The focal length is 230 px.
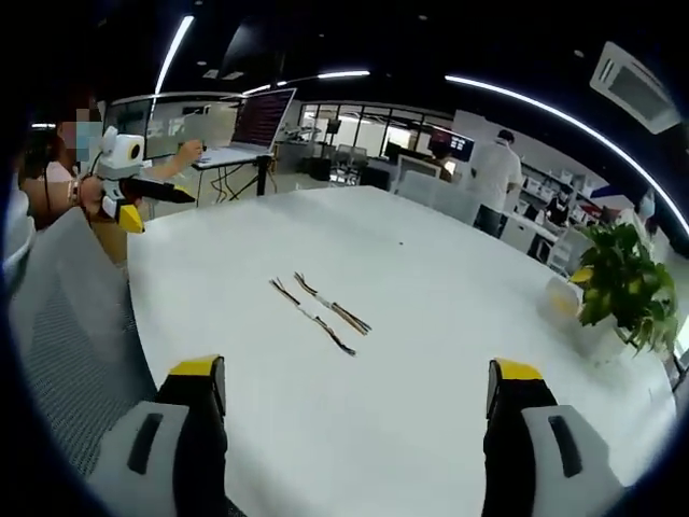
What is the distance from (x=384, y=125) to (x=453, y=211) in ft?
15.512

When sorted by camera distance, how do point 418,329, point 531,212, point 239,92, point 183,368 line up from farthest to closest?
point 239,92 > point 531,212 > point 418,329 > point 183,368

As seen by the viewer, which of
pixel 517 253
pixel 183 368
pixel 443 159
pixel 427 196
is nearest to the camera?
pixel 183 368

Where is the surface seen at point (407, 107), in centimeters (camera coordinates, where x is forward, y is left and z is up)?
(433.8, -130.0, 359.1)

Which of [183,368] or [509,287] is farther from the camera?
[509,287]

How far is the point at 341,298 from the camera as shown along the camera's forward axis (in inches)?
13.89

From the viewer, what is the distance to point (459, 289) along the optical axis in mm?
449

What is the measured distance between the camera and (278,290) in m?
0.338

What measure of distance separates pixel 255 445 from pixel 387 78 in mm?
5378

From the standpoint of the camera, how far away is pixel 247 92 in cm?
398.1

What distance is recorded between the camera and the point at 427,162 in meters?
2.076

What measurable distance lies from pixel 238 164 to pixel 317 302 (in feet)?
1.683

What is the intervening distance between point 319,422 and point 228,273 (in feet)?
0.909

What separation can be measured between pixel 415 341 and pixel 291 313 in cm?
17.7

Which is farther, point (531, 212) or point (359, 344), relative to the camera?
point (531, 212)

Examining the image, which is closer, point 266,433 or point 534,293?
point 266,433

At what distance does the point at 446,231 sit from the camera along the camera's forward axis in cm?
80.5

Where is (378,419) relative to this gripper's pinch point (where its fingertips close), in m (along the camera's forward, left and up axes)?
(0.062, -0.016, -0.107)

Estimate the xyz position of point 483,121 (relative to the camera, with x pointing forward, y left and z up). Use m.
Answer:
(3.631, -2.859, 3.021)

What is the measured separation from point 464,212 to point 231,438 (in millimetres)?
1199

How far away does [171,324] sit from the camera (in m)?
0.222

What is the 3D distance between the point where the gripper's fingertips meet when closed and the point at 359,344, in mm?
160

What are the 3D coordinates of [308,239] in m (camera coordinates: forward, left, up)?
(0.505, 0.098, 0.047)

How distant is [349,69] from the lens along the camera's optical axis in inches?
135.47

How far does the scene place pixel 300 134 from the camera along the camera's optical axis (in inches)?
177.36

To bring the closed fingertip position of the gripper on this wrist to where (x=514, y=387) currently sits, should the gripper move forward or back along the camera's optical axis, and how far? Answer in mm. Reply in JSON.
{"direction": "back", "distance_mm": 60}

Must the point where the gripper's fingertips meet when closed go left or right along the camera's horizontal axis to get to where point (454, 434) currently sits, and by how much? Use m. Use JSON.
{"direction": "right", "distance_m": 0.101}
